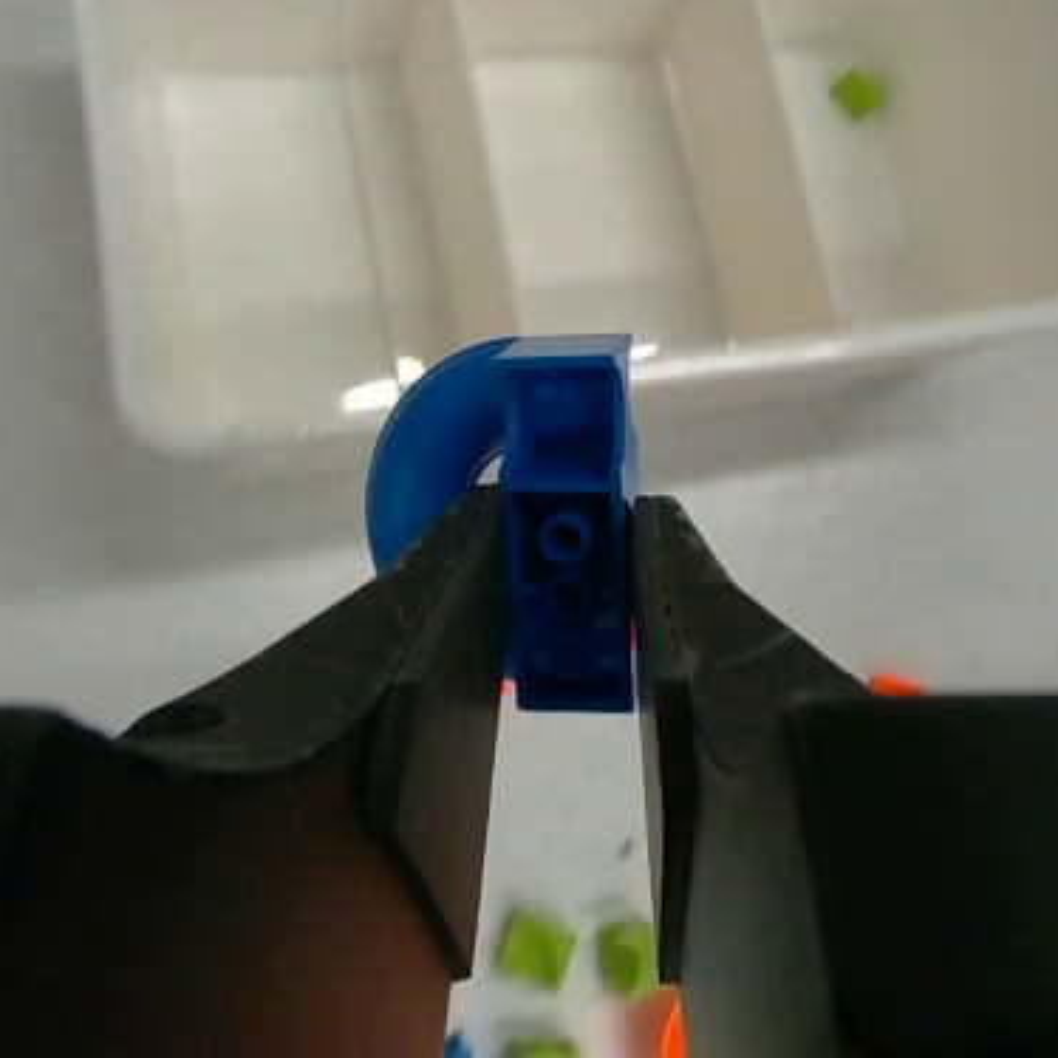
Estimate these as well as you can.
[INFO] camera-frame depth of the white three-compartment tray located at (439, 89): 30 centimetres
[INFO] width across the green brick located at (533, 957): 2 centimetres
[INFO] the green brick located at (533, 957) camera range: 29 centimetres
